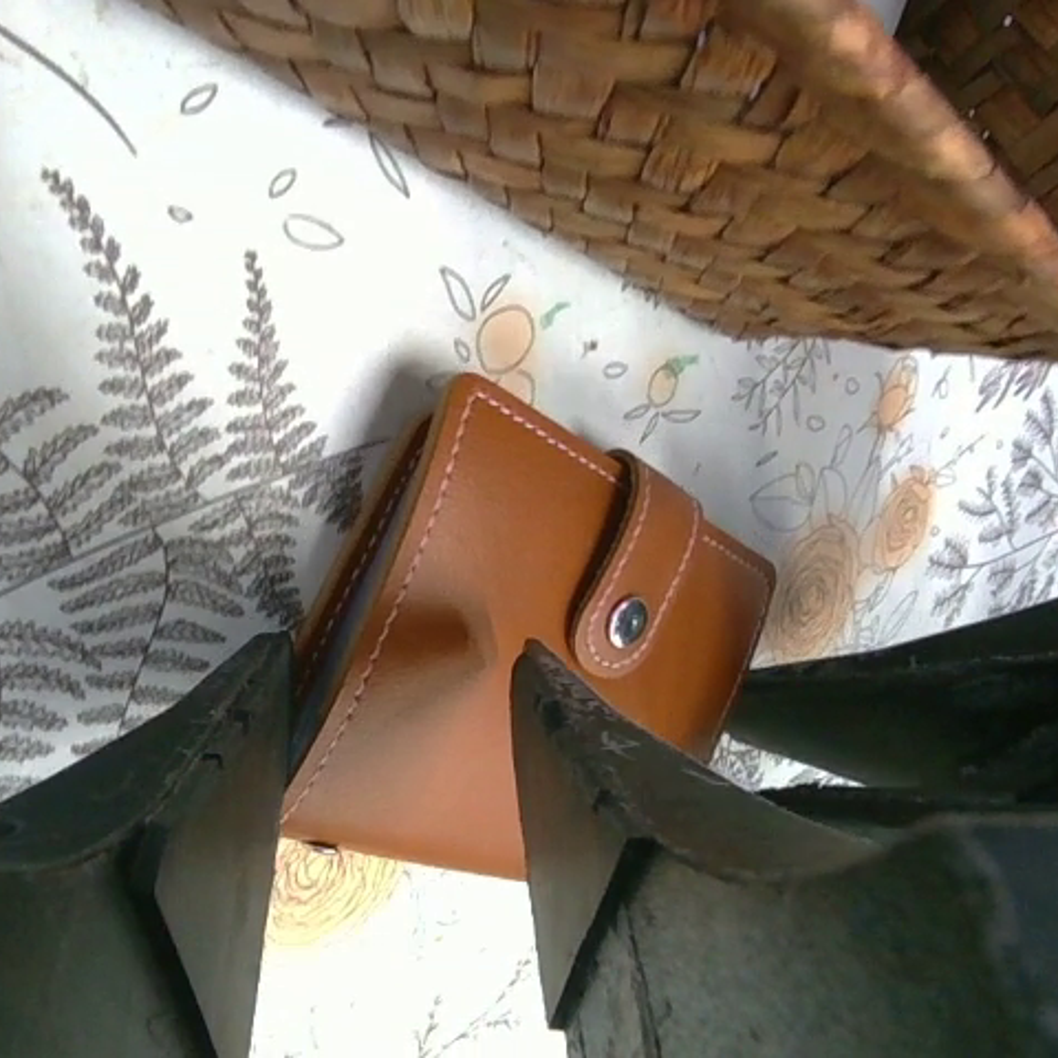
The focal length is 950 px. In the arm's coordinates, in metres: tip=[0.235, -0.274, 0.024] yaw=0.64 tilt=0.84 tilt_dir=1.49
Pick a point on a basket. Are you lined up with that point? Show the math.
Basket: pixel (708, 155)
Spot straight below the gripper: (398, 658)
Gap right in the picture ≈ 0.014 m
Gap up in the picture ≈ 0.072 m
Picture right, in the arm's axes = (cos(yaw), sin(yaw)) = (cos(0.64), sin(0.64)) = (0.802, 0.597)
Picture up, in the arm's axes = (-sin(yaw), cos(yaw)) = (-0.597, 0.802)
Move = gap right × picture right + gap up × picture up = 0.014 × (0.802, 0.597) + 0.072 × (-0.597, 0.802) = (-0.032, 0.066) m
New position = tip + move = (0.235, -0.274) + (-0.032, 0.066) = (0.203, -0.208) m
Distance to move = √((-0.032)² + 0.066²) = 0.073 m
Lined up (within 0.02 m)? 0.073 ≥ 0.02, so no
